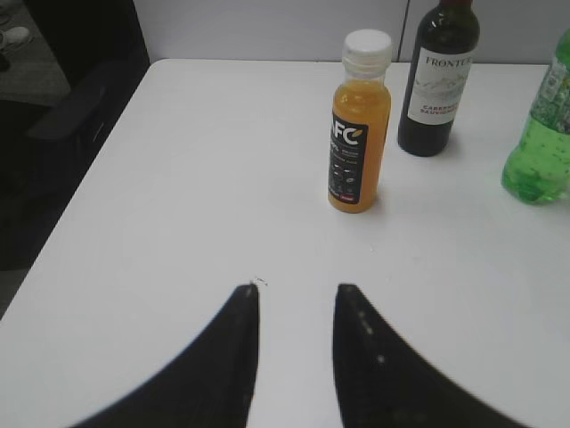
In gripper terms, how much left/right and up/down until the tool tip points at the wine bottle at 437,77? Right: 15.0 centimetres and up: 3.4 centimetres
The orange bottle at 360,125 sideways from the fingers: how far? Right: 5.9 centimetres
Robot, how far forward along the gripper's axis is the orange bottle at 360,125 from your fingertips? 28.2 centimetres
Is the sprite at 541,134 rightward of where the gripper currently is? Write 1 for yes and 0 for no. 1
Estimate the vertical offset, in the end effector's frame, from the end-effector axis to the orange bottle at 360,125. Up: 0.1 centimetres
